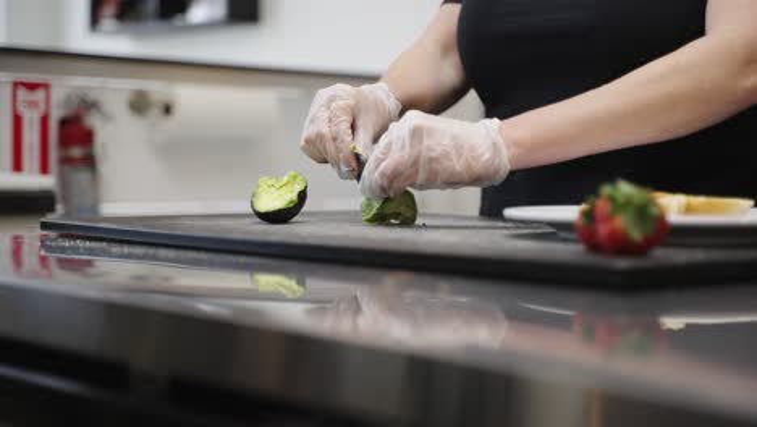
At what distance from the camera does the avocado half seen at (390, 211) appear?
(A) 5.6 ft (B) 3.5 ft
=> A
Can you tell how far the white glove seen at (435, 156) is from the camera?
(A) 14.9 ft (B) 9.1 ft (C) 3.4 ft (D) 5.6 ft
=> D
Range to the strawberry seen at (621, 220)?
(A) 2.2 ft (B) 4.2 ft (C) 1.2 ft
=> B
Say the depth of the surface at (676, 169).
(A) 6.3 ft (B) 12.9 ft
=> A
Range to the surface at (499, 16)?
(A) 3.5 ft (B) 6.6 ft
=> B
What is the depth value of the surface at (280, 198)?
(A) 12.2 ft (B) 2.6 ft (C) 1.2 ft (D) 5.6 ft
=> D
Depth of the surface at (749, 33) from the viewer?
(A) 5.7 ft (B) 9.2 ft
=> A
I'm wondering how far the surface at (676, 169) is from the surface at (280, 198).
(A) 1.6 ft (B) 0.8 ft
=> A
